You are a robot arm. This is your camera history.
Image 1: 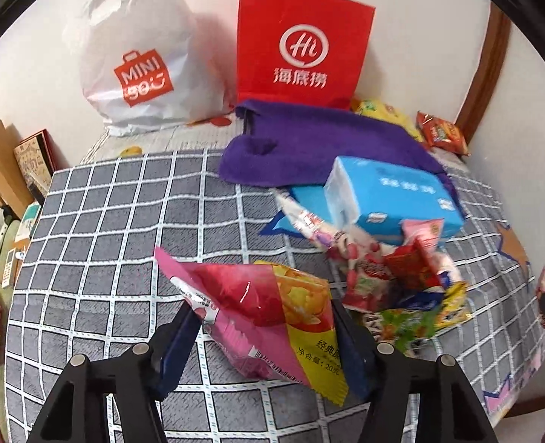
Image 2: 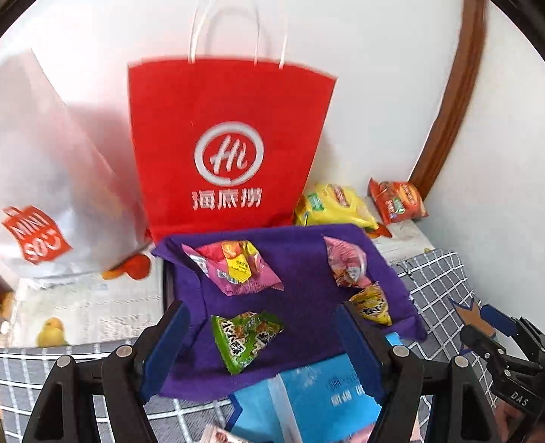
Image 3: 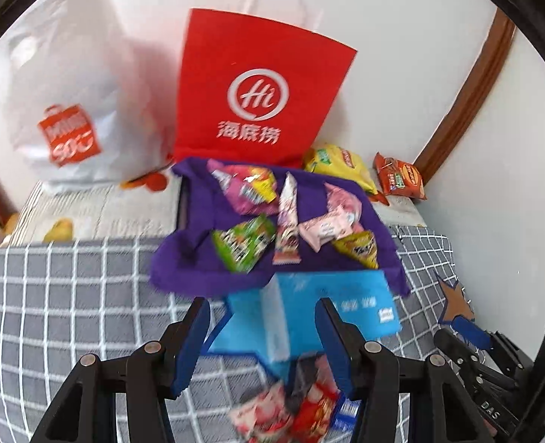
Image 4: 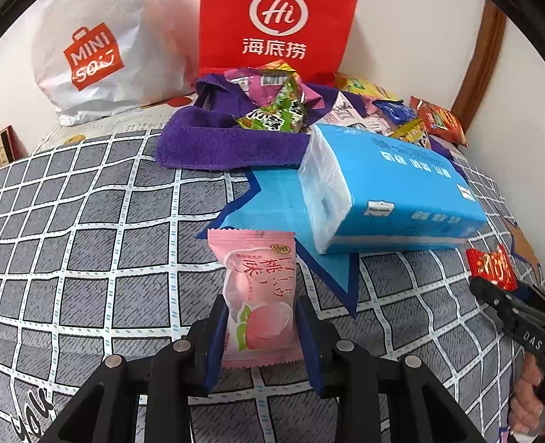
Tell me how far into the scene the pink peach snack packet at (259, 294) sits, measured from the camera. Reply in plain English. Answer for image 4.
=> Seen from the camera, the pink peach snack packet at (259, 294) lies at a depth of 3.8 in.
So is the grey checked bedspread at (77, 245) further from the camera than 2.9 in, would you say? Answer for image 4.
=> Yes.
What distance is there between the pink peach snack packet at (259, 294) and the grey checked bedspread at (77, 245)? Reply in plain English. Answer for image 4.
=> The segment joining the pink peach snack packet at (259, 294) and the grey checked bedspread at (77, 245) has a length of 5.4 in.
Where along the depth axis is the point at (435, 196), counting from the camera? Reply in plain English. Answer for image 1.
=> Measured from the camera, the point at (435, 196) is 8.6 in away.
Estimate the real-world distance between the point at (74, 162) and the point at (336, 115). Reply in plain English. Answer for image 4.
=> From the point at (74, 162) to the point at (336, 115) it is 11.1 in.
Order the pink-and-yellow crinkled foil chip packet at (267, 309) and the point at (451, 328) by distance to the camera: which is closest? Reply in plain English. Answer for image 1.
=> Weighing the pink-and-yellow crinkled foil chip packet at (267, 309) against the point at (451, 328) for camera distance, the nearer is the pink-and-yellow crinkled foil chip packet at (267, 309).
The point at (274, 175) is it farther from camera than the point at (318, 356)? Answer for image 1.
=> Yes.
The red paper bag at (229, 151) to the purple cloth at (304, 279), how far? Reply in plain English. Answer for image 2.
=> Measured point to point, the red paper bag at (229, 151) and the purple cloth at (304, 279) are 8.1 in apart.
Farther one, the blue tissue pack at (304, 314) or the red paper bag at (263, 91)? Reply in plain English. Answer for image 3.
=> Between the blue tissue pack at (304, 314) and the red paper bag at (263, 91), the greater distance from the camera belongs to the red paper bag.
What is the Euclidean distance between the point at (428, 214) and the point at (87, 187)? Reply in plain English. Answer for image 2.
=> In the real scene, the point at (428, 214) and the point at (87, 187) are separated by 31.4 in, point to point.
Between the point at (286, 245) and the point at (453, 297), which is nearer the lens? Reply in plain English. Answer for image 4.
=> Between the point at (453, 297) and the point at (286, 245), the one closer to the camera is the point at (286, 245).
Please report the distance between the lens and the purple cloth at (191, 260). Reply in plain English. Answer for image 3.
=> From the lens, the purple cloth at (191, 260) is about 10.1 in away.
